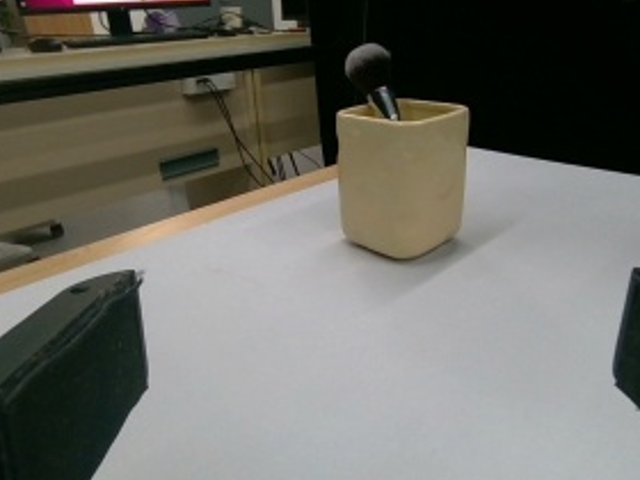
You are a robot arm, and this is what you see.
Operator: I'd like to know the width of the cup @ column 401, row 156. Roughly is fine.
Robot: Approximately 10 centimetres.
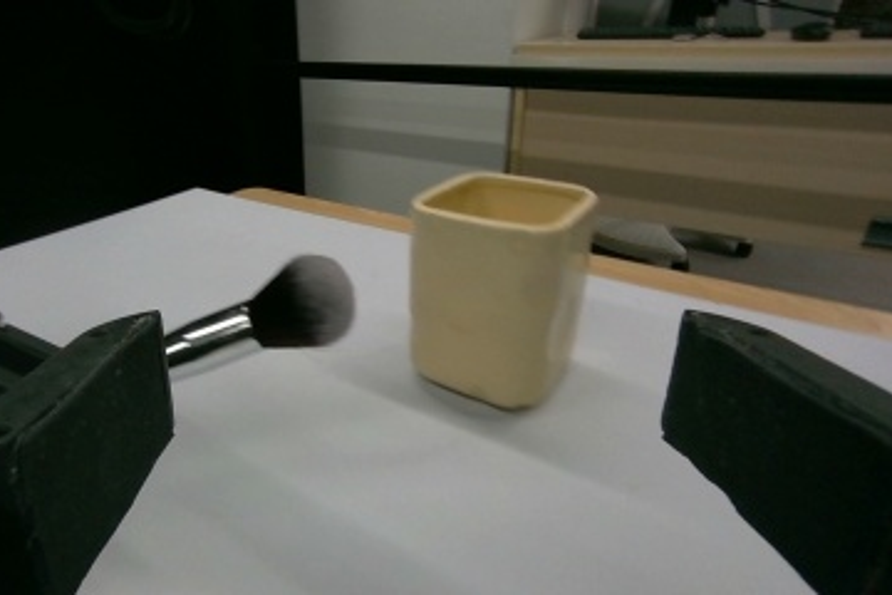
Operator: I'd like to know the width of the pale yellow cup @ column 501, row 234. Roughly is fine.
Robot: Approximately 9 centimetres.
